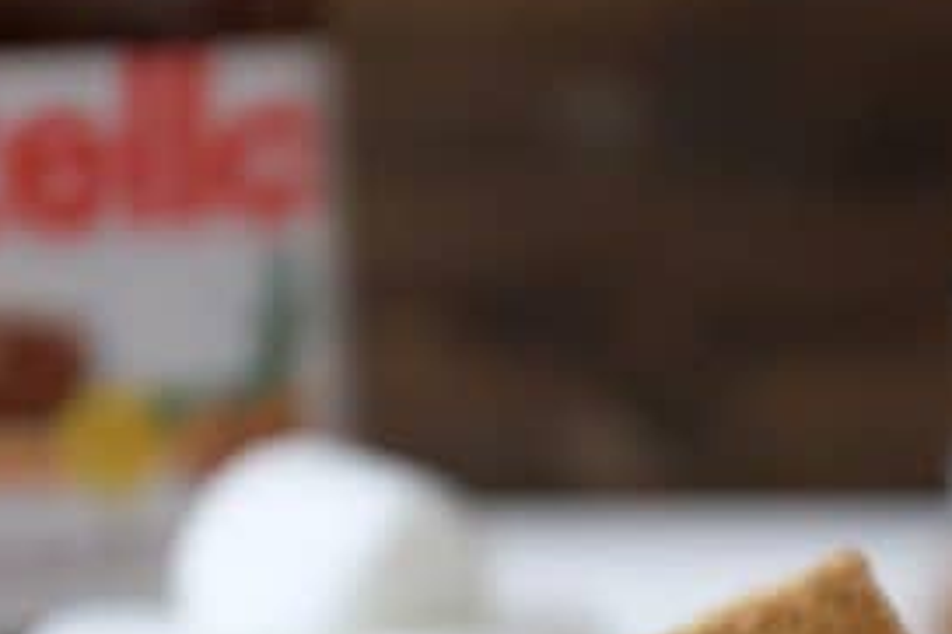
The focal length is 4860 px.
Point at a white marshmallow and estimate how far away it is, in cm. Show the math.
Pixel: (323, 555)
Endpoints: (169, 569), (477, 537)
Size in pixels = √((477 − 169)² + (569 − 537)²) = 310 px
Actual size ≈ 4.0 cm
Distance from the camera = focal length × actual size / size in pixels = 4860 × 4.0 / 310 = 62.7 cm
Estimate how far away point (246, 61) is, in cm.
65.2
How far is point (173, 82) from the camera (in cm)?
64.6
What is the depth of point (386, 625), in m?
0.631
